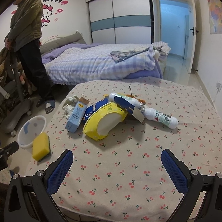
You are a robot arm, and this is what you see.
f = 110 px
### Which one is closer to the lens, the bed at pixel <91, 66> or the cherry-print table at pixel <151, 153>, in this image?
cherry-print table

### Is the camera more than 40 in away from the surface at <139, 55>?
no

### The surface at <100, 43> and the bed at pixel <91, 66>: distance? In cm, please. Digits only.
170.9

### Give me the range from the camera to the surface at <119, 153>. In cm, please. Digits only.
24.6

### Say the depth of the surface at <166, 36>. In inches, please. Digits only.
110.1

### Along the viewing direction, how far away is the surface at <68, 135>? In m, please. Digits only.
0.309

